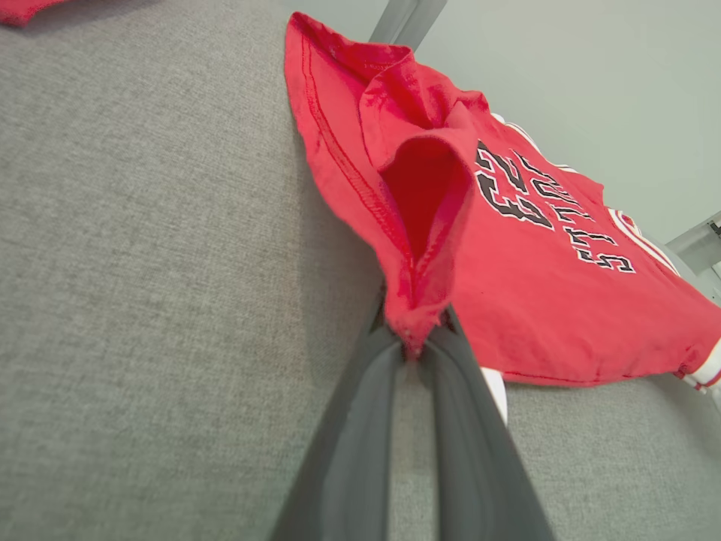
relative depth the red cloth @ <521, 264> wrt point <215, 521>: 11 centimeters
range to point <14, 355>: 10 centimeters
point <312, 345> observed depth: 14 centimeters
